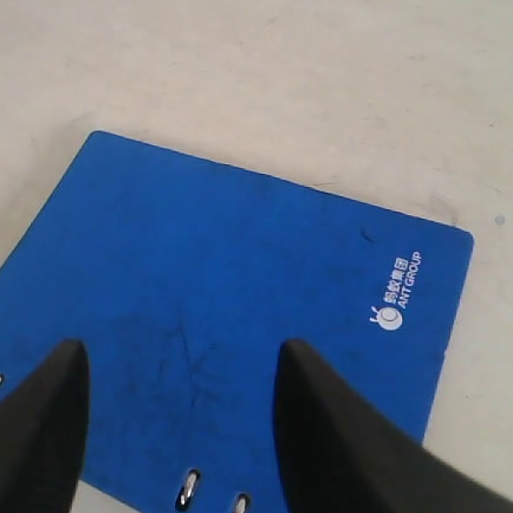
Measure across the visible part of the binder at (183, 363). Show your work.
Real size ≈ 15.4 cm
Edges: (143, 511), (238, 168)
Apparent size = sqrt((238 - 143)^2 + (511 - 168)^2) = 356 px
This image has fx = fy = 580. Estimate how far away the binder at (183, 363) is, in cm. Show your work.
Depth = focal length * real size / apparent size = 580 * 15.4 / 356 = 25.1 cm
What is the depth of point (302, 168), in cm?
29.2
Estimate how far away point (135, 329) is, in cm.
24.8
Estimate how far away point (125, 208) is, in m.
0.282
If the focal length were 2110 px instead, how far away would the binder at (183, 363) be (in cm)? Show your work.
Depth = focal length * real size / apparent size = 2110 * 15.4 / 356 = 91.3 cm
